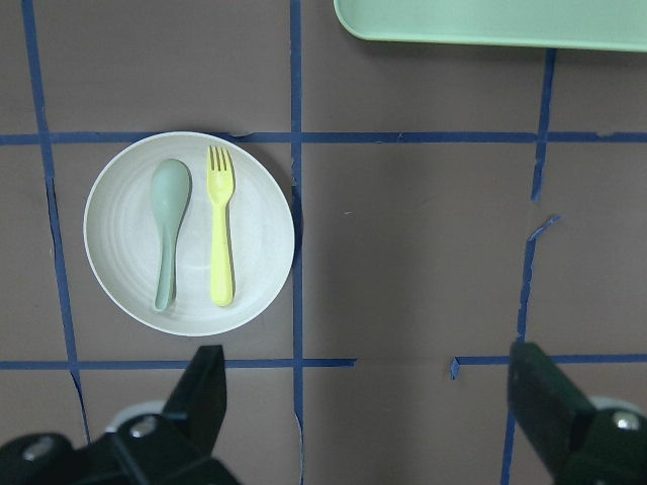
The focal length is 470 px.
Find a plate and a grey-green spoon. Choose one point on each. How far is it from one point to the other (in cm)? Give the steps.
Plate: pixel (119, 231), depth: about 46.5 cm
Grey-green spoon: pixel (172, 177), depth: about 44.8 cm
Offset in the image plane: about 7.7 cm
Depth offset = 46.5 - 44.8 = 1.7 cm
Straight-line distance = sqrt(offset in the image plane^2 + depth offset^2) = sqrt(7.7^2 + 1.7^2) = 7.9 cm
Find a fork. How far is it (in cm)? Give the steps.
Location: (218, 159)
Opposite edges: (220, 147), (220, 305)
Size in the image = 305 - 147 = 158 px
Real size: about 15.7 cm
Distance = focal length * real size / size in the image = 470 * 15.7 / 158 = 46.7 cm
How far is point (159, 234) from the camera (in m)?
0.468
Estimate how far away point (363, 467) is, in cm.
54.1
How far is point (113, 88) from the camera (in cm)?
43.9
